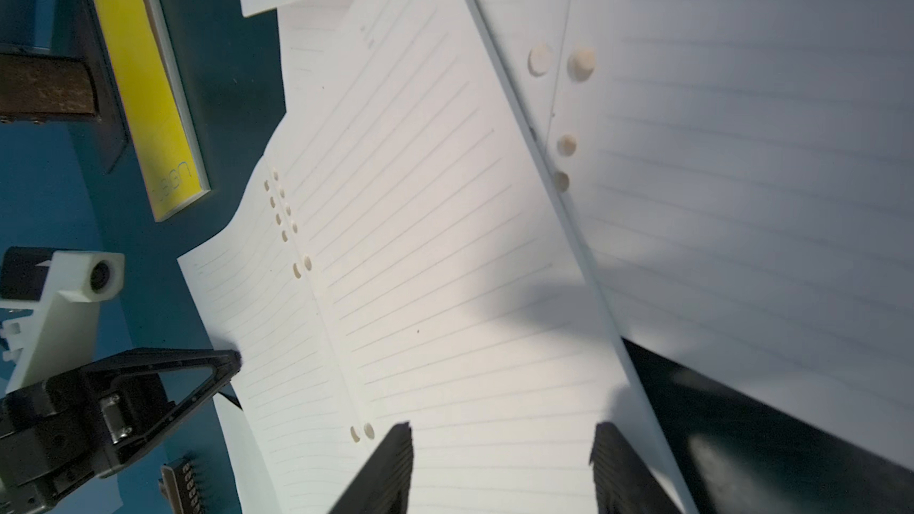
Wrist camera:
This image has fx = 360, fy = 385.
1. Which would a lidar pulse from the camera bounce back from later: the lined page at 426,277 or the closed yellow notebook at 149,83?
the closed yellow notebook
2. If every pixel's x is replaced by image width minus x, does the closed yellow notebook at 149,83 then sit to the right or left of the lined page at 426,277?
right
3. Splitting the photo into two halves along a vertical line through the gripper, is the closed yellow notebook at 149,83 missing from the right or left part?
right
